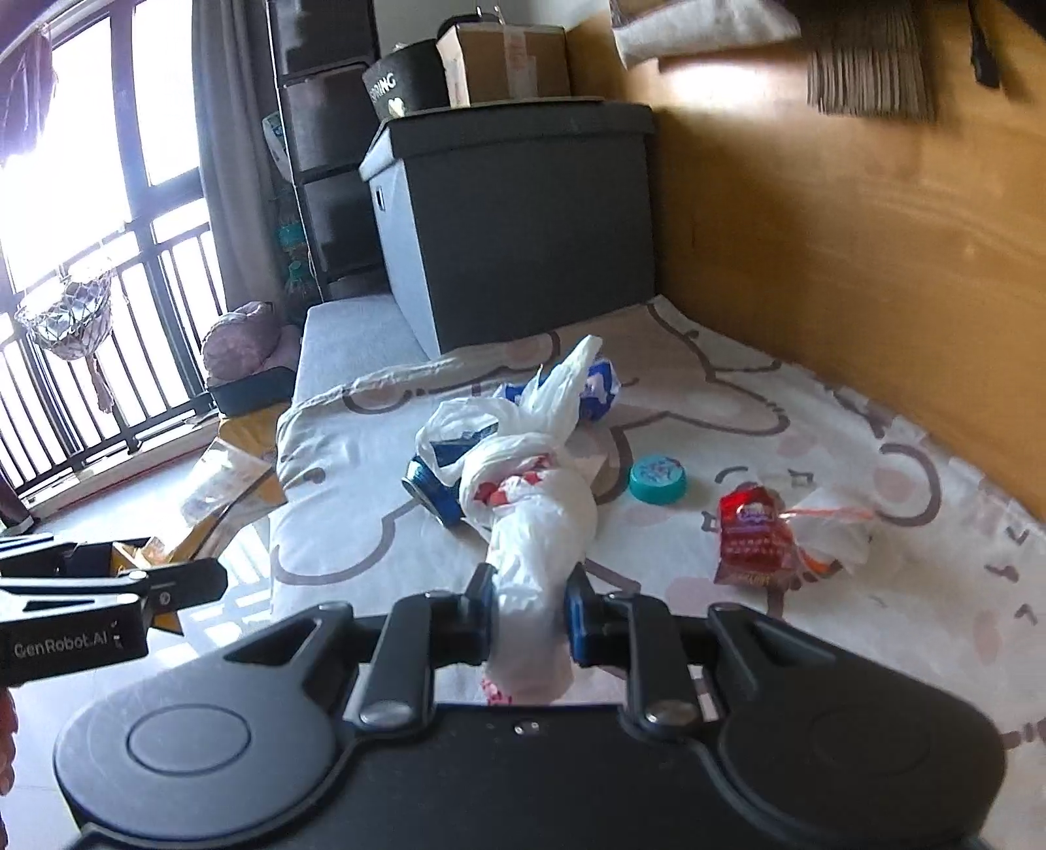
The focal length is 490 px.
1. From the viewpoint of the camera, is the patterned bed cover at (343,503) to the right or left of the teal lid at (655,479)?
left
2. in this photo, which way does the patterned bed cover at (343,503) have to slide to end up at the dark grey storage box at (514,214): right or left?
right
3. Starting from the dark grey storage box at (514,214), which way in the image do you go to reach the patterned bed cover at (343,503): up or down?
down
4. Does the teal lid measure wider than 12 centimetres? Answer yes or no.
no
